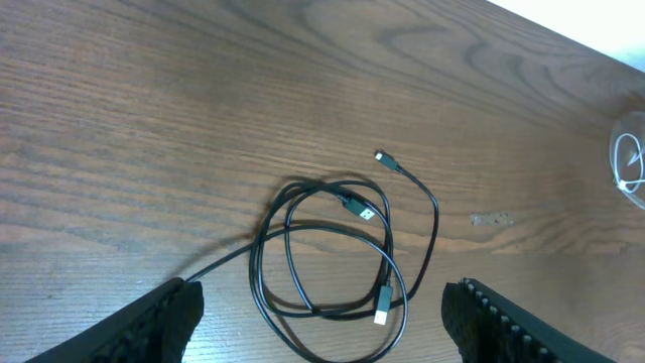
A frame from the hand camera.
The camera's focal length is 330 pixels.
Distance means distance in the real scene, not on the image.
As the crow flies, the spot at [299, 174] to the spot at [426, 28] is 9.9 inches.
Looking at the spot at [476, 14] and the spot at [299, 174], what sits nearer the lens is the spot at [299, 174].
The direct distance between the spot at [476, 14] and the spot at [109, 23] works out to 17.1 inches.
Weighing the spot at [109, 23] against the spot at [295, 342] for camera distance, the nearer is the spot at [109, 23].
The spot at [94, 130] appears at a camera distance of 10.1 inches.
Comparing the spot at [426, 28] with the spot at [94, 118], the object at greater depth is the spot at [426, 28].
